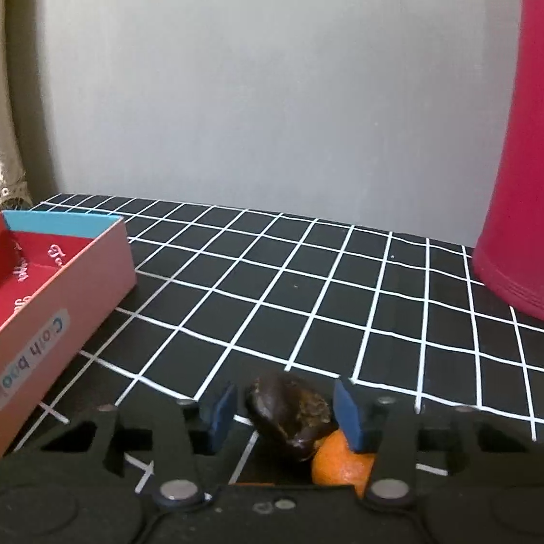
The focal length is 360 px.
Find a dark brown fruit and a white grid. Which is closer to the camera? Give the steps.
Dark brown fruit: pixel (289, 416), depth: about 13.1 cm
White grid: pixel (342, 289), depth: about 26.8 cm
Comparison: 13.1 < 26.8
Closer: dark brown fruit
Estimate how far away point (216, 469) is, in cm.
15.2
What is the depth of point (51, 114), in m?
0.429
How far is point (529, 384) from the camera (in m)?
0.189
